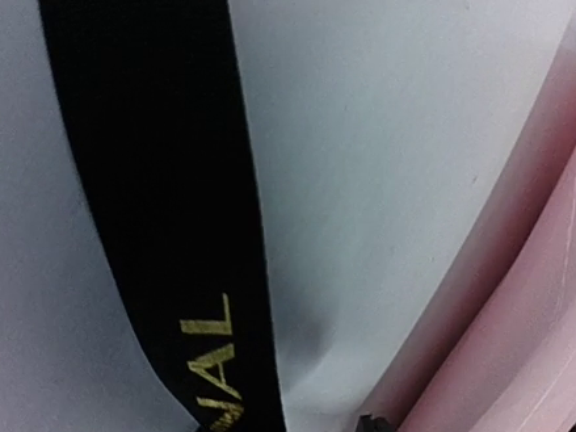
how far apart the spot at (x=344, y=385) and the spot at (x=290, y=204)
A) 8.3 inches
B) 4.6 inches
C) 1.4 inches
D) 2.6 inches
D)
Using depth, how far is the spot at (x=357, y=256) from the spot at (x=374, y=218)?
0.4 inches
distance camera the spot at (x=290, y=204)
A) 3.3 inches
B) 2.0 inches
A)
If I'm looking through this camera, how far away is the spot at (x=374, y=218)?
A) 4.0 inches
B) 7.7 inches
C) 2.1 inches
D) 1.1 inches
A)
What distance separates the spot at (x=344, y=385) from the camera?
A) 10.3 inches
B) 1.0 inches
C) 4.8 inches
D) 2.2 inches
C)
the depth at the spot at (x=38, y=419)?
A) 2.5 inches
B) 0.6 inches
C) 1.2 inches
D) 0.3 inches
A)
